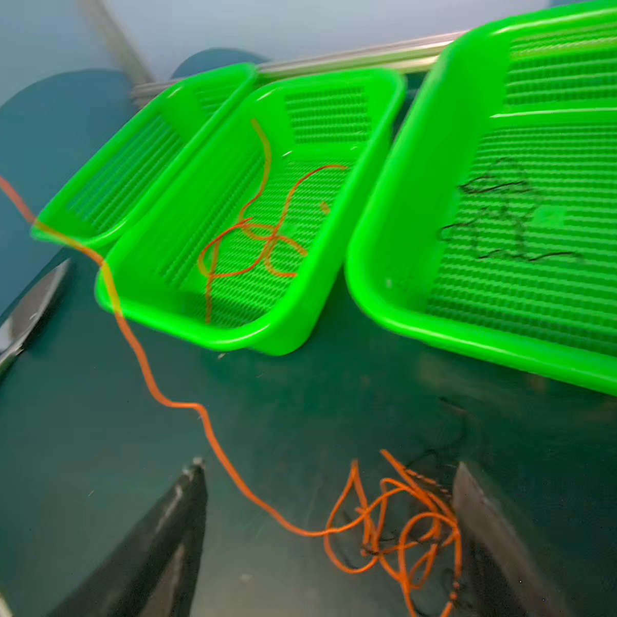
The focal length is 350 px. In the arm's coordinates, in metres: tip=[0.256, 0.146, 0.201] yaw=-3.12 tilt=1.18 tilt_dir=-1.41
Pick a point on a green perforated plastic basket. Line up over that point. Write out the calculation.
Green perforated plastic basket: at (585, 234)
Going straight down, the gripper lands at: (411, 555)
Error right in the image ≈ 0.196 m
Error up in the image ≈ 0.220 m
Image right, in the arm's axes = (cos(yaw), sin(yaw)) = (cos(-3.12), sin(-3.12)) = (-1.000, -0.022)
Image up, in the arm's axes = (-sin(yaw), cos(yaw)) = (0.022, -1.000)
Move = error right · image right + error up · image up = 0.196 · (-1.000, -0.022) + 0.220 · (0.022, -1.000) = (-0.191, -0.224) m
New position = tip + move = (0.256, 0.146) + (-0.191, -0.224) = (0.065, -0.078) m
Length of the move = √((-0.191)² + (-0.224)²) = 0.294 m
Lined up before moving (within 0.02 m)? 0.294 ≥ 0.02, so no
